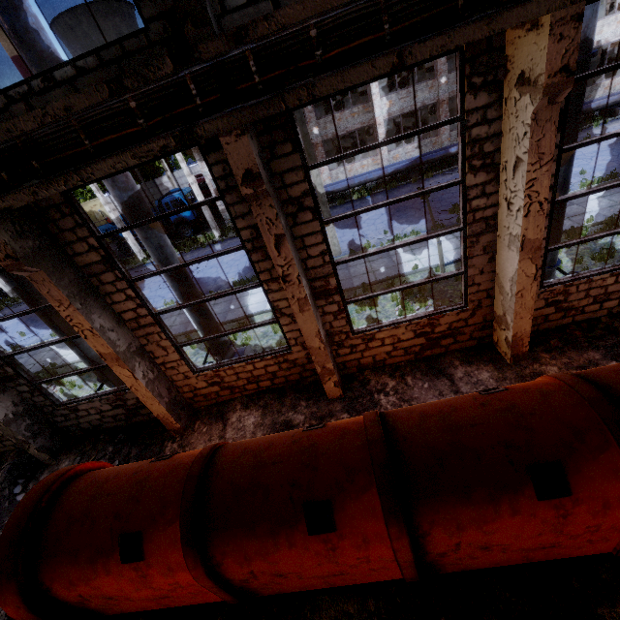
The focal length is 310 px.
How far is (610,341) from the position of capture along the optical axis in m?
7.22

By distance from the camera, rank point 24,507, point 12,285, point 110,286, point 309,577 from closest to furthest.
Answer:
point 309,577
point 24,507
point 110,286
point 12,285

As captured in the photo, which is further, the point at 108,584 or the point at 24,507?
the point at 24,507

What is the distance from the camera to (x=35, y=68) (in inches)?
220

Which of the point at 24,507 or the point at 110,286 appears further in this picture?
the point at 110,286

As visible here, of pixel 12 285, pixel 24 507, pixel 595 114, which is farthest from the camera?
pixel 595 114

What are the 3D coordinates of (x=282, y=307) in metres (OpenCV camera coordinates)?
(-0.66, -0.06, 7.41)

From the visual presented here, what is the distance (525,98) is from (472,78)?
90 centimetres

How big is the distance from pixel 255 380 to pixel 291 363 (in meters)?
1.21

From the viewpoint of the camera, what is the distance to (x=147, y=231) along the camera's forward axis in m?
7.32

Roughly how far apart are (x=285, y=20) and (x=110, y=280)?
233 inches

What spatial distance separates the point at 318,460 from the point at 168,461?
291 cm

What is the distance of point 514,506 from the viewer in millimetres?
3936

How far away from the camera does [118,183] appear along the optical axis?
6.72 metres

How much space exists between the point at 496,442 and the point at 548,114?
4.82 m

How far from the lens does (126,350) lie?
7.39m

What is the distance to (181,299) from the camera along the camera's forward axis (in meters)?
8.41

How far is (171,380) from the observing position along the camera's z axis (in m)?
8.70

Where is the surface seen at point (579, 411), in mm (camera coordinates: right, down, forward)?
(3614, 1356, 4152)

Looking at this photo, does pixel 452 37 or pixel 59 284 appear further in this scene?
pixel 59 284

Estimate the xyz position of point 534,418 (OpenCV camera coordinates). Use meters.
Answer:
(3.08, 1.48, 4.25)

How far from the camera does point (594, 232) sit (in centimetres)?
1095

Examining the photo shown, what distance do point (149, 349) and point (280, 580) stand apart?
19.2 ft
